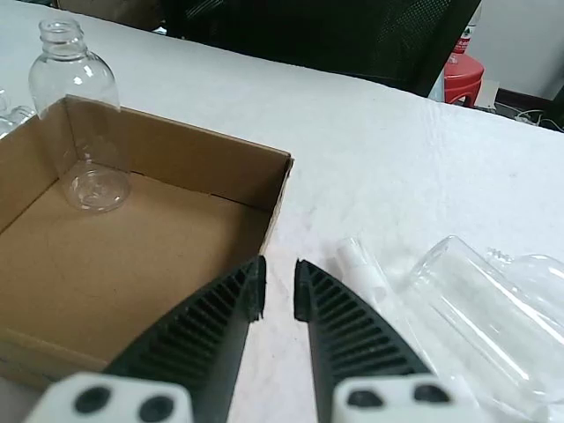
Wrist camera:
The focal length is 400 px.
From the camera's point of view, how much farther is point (281, 119) than point (124, 208), in inches? Roughly is fine.
4 in
From the camera's point of view, how much farther is point (520, 143) than point (135, 289), in inches? Roughly is fine.
7 in
From the camera's point of view, how much farther is point (478, 55) than point (545, 338), in inches? Roughly is fine.
72 in
Depth estimate for point (337, 33), please. Give it in inches. Roughly is fine.
22 in
